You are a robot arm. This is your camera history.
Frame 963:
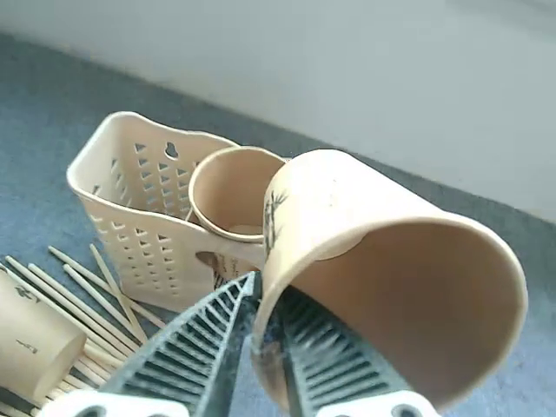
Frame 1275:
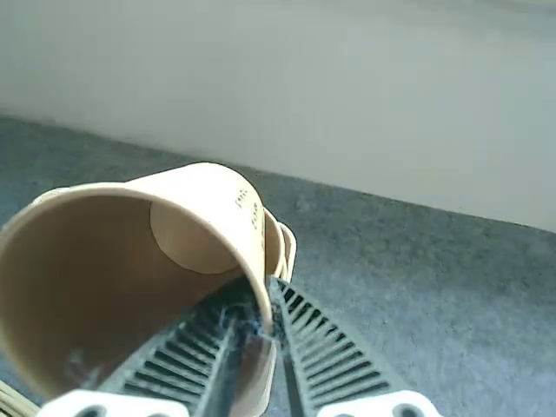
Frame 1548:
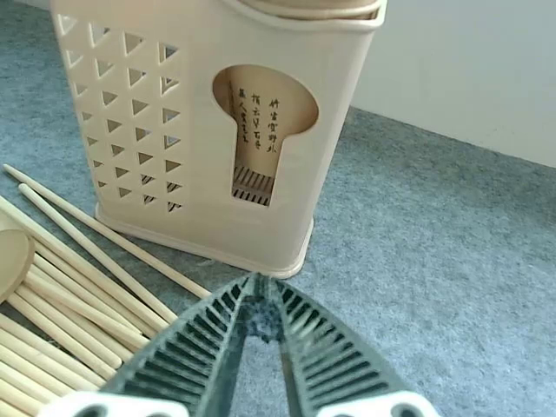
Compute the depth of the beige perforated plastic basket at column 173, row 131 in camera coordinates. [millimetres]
196
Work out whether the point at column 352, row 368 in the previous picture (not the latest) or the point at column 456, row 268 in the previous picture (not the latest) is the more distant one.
point at column 456, row 268 in the previous picture (not the latest)
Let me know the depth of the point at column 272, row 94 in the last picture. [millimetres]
175
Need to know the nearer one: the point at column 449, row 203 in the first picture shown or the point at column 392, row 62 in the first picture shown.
point at column 392, row 62 in the first picture shown
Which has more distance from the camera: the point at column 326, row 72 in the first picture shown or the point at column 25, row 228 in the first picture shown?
point at column 326, row 72 in the first picture shown
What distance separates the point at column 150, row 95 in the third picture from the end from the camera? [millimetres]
520
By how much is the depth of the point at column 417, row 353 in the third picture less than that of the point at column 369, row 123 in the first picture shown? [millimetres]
249
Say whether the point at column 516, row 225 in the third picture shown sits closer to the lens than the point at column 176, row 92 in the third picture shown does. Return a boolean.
False
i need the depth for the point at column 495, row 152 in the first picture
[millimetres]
456
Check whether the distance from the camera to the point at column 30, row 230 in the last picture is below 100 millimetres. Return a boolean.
False
